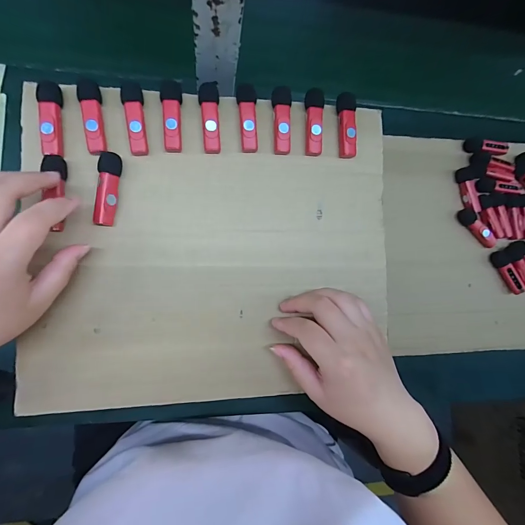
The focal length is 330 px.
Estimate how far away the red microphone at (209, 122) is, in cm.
31.2
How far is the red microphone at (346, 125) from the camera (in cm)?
33.4
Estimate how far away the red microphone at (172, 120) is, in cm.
30.6
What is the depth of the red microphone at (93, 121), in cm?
29.6
